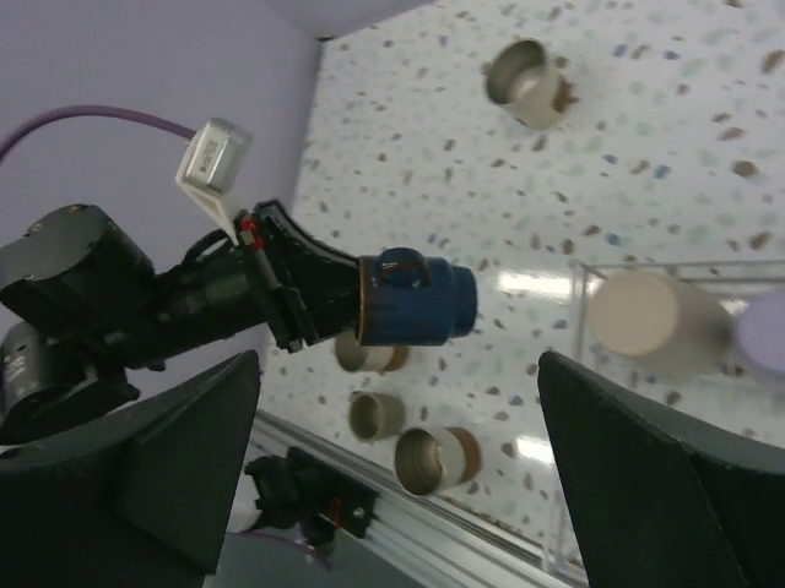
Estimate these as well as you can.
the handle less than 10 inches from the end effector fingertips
yep
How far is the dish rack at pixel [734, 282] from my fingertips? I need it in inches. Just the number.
16.7
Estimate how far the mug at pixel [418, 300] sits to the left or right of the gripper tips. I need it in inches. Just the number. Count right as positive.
0.5
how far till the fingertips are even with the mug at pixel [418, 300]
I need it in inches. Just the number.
4.6
